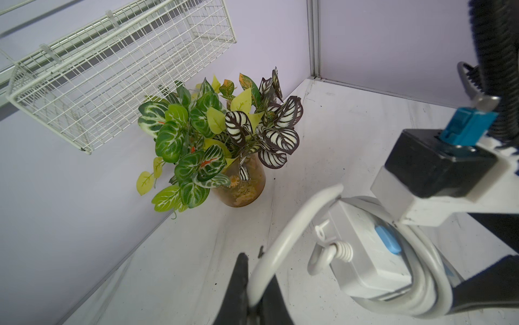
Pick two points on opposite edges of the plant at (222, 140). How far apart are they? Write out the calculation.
Actual size ≈ 20.0 cm
Edges: (155, 149), (295, 131)
Size in the image = √((295 - 155)² + (149 - 131)²) = 141 px
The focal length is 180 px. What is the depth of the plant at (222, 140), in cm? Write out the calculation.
Distance from the camera = focal length · actual size / size in the image = 180 · 20.0 / 141 = 25.5 cm
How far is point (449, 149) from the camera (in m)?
0.090
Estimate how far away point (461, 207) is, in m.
0.100
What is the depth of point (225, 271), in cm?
39.6
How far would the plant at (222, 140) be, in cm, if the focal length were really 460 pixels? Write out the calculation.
Distance from the camera = focal length · actual size / size in the image = 460 · 20.0 / 141 = 65.2 cm
